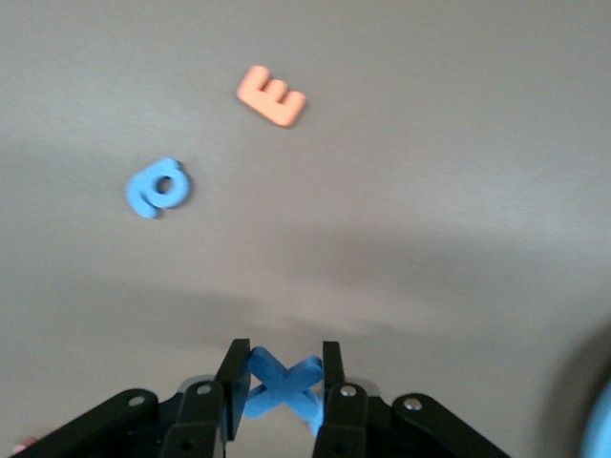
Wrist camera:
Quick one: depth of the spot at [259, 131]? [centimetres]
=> 20.8 centimetres
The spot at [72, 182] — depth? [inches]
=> 8.1 inches
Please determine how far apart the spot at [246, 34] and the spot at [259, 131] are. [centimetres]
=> 5.3 centimetres
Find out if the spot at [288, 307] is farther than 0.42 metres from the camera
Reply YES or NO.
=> NO
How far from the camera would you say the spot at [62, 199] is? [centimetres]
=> 20.7 centimetres
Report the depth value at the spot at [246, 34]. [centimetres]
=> 20.2 centimetres
